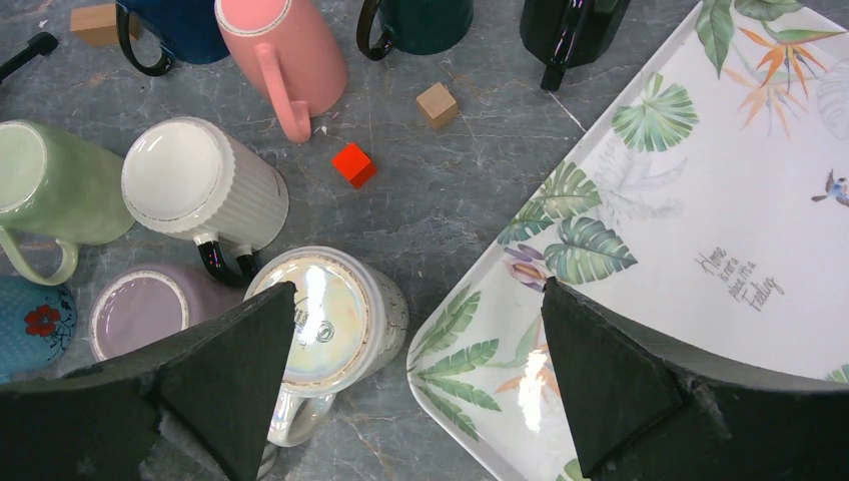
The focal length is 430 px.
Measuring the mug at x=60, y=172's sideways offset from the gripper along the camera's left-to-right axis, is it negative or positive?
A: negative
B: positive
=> A: negative
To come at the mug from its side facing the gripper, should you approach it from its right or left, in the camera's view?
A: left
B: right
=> B: right
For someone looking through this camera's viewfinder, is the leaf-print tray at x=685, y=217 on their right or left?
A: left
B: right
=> B: right
